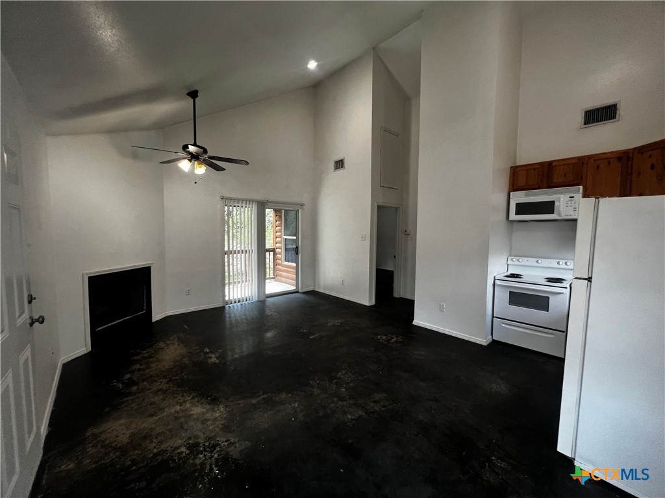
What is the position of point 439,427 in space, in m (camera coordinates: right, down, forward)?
(0.83, 1.40, 2.08)

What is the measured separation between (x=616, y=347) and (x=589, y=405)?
421mm

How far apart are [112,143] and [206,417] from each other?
3.59 m

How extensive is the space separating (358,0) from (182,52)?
2.18 meters

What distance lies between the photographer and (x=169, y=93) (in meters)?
2.78

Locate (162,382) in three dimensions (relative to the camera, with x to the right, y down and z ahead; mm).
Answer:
(-1699, 1335, 2668)

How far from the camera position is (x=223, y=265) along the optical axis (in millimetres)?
5145

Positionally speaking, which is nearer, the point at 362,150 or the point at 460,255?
the point at 460,255

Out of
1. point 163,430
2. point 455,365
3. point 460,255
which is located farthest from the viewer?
point 460,255

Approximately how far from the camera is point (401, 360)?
10.3 ft

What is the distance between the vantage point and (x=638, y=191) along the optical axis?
2.75m

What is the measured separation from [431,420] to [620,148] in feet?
12.6

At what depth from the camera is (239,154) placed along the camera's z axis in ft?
17.1

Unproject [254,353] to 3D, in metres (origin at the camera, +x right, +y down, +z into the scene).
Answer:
(-0.96, 1.30, 3.31)

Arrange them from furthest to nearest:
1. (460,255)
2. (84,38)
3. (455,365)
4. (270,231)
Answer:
(270,231), (460,255), (455,365), (84,38)

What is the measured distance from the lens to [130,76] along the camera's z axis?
6.58ft

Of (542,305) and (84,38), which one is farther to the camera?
(542,305)

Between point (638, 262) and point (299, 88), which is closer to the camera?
point (638, 262)

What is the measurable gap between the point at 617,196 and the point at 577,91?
4.88 ft

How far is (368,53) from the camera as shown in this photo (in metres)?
5.02

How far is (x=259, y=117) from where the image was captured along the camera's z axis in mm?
5469

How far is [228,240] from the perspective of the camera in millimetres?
5199

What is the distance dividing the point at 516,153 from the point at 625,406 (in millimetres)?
3508
